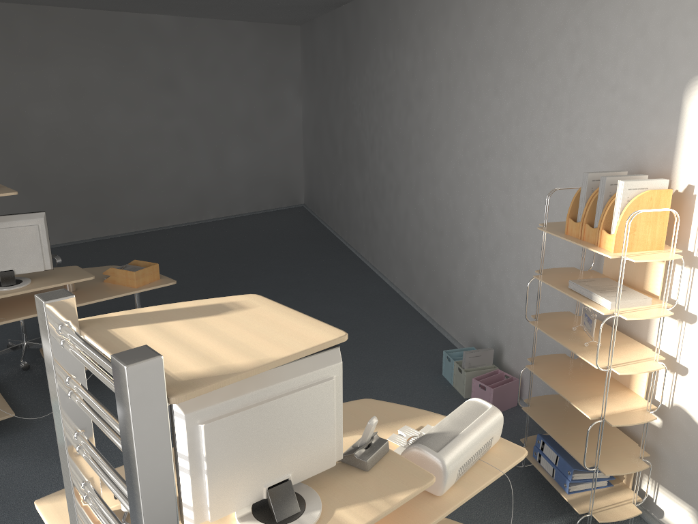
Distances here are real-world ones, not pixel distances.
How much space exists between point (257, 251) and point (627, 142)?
5.51 m

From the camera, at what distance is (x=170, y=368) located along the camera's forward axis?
50.7 inches

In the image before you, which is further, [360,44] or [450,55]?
[360,44]

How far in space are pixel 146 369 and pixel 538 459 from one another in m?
2.61

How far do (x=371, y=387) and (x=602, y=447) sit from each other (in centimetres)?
173

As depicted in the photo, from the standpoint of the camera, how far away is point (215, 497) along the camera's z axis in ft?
5.19

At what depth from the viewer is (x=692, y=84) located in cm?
253

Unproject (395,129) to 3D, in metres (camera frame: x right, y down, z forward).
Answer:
(0.46, -1.32, 6.01)

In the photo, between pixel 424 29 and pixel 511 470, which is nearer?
pixel 511 470

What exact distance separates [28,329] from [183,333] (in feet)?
15.0

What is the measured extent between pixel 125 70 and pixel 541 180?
6.53 m

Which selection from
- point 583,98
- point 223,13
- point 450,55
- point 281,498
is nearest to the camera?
point 281,498

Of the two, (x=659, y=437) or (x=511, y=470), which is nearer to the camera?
(x=659, y=437)

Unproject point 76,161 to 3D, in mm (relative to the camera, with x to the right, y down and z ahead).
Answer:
(-3604, -1331, 8000)

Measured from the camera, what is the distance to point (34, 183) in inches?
304

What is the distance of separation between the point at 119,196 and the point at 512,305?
6297 millimetres

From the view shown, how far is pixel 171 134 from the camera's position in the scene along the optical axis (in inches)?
347

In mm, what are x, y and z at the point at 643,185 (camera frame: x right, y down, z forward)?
(1206, -312, 2479)

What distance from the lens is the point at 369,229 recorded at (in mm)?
7111

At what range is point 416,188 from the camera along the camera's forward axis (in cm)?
559

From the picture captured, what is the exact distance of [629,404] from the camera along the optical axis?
280cm

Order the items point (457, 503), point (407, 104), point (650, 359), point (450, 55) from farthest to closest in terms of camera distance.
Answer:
point (407, 104) > point (450, 55) > point (650, 359) > point (457, 503)

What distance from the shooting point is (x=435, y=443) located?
206 centimetres
